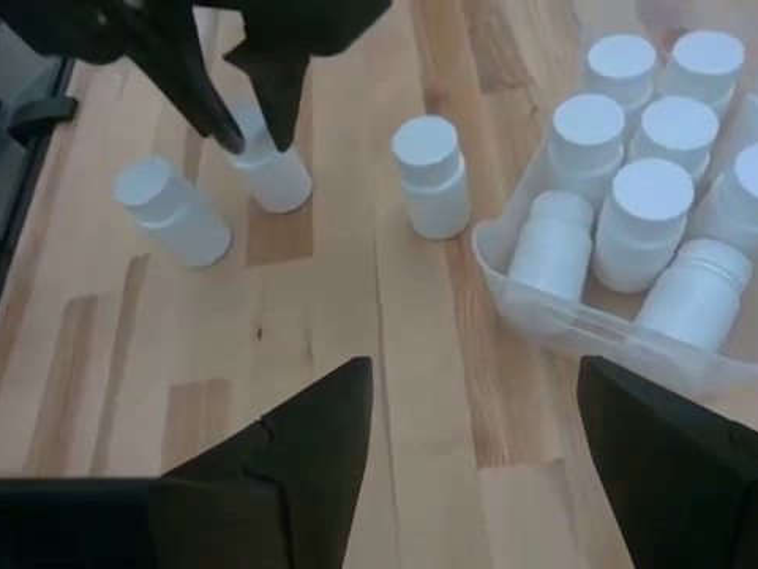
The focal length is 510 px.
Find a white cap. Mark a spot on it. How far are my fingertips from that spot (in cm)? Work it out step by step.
Where the fingertips would meet: at (478, 375), depth ~ 10.9 cm
White cap: at (424, 143), depth ~ 27.5 cm
Forward = object depth - fingertip depth = 27.5 - 10.9 = 16.6 cm
Right of the fingertips ~ -1.3 cm
Down from the fingertips ~ -9.6 cm
Straight-line distance = sqrt(forward**2 + right**2 + down**2) = sqrt(16.6**2 + (-1.3)**2 + (-9.6)**2) = 19.2 cm
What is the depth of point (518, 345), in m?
0.288
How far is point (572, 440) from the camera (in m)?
0.261
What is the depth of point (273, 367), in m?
0.304
